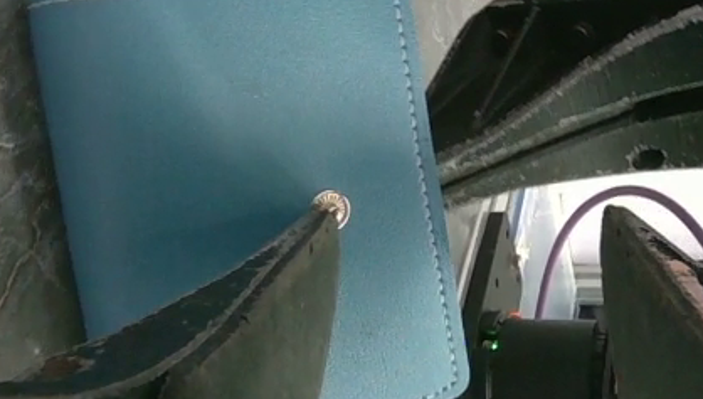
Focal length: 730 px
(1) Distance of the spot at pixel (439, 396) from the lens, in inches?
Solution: 6.8
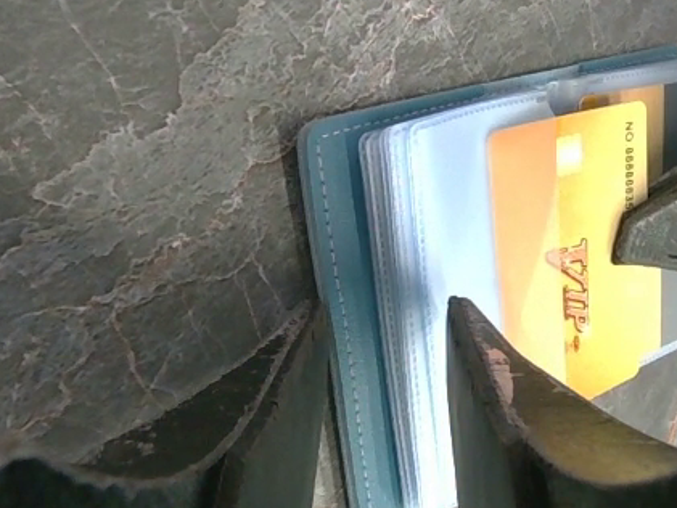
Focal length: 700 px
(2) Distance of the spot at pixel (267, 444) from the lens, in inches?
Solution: 3.2
